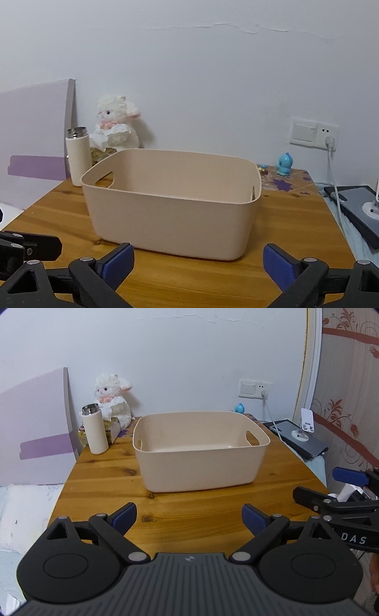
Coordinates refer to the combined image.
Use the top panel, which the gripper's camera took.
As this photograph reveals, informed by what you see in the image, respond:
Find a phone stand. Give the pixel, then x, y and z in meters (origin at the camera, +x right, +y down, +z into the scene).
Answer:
[373, 212], at (0.546, 0.154, 0.560)

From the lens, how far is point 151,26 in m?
0.734

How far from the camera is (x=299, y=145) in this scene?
76.3cm

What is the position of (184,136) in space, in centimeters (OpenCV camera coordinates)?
(-1.7, -6.1, 83.3)

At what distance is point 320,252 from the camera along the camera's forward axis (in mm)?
375

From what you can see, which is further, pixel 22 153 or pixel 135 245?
pixel 22 153

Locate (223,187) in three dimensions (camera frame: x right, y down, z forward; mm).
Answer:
(72, 71, 514)

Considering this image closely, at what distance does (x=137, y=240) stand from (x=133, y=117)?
1.548 feet

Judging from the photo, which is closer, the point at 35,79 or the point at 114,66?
the point at 114,66

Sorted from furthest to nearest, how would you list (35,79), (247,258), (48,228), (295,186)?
(35,79) → (295,186) → (48,228) → (247,258)

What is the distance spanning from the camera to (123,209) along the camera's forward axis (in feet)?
1.149

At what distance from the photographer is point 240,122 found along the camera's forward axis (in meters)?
0.783

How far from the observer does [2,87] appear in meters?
0.910

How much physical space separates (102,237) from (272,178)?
508 mm

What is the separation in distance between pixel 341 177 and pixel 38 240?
0.904 metres

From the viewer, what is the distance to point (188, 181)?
1.739 ft

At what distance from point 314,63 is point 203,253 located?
666 mm

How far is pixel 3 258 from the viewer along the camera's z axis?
9.5cm
